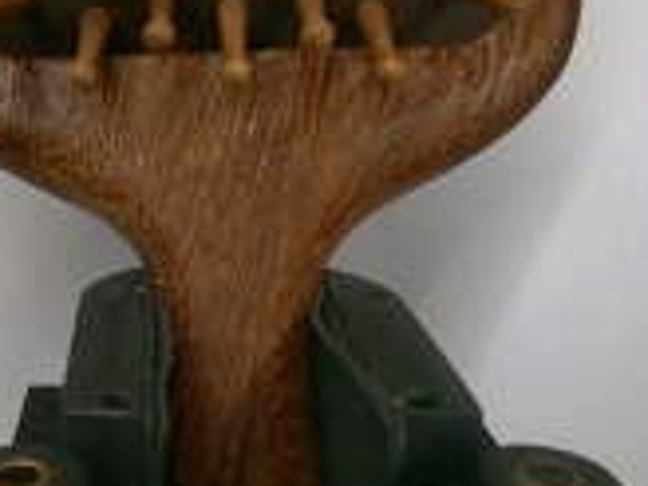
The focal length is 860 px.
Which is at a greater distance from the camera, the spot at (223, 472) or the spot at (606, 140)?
The spot at (606, 140).
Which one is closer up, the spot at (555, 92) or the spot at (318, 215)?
The spot at (318, 215).
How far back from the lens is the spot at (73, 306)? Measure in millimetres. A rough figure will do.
142 mm.
